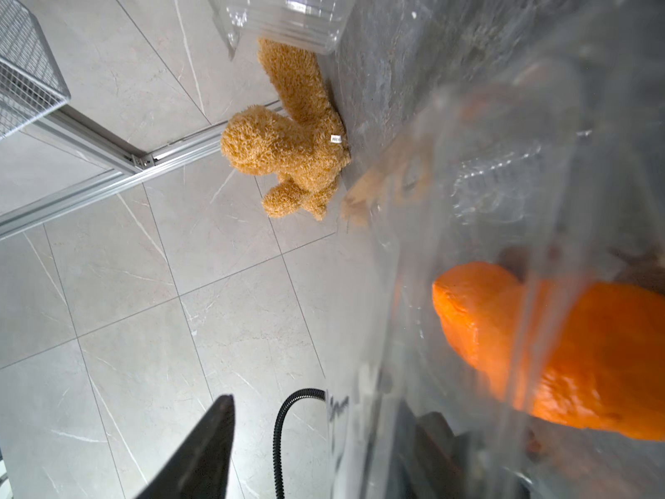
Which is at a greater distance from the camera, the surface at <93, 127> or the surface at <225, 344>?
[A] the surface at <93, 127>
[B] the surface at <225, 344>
B

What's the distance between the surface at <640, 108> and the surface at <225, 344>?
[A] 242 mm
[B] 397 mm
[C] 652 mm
C

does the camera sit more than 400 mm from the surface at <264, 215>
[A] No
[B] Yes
B

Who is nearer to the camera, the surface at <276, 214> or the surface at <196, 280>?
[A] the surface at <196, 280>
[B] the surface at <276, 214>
B

